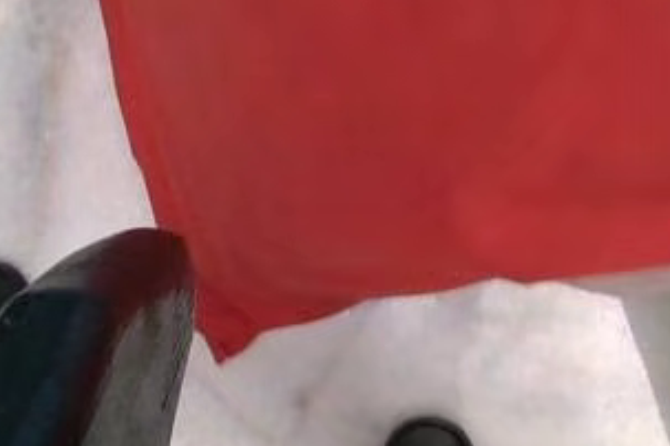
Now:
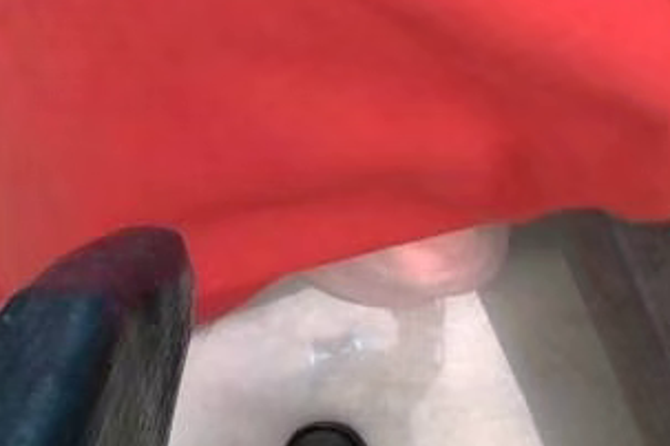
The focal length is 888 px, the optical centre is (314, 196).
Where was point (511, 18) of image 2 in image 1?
out of view
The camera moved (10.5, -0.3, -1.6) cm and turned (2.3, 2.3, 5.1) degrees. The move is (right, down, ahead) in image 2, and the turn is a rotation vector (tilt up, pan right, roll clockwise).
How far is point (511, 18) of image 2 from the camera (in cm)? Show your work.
Match in image 1: out of view, so can't triangulate
Estimated depth ~ 17.6 cm
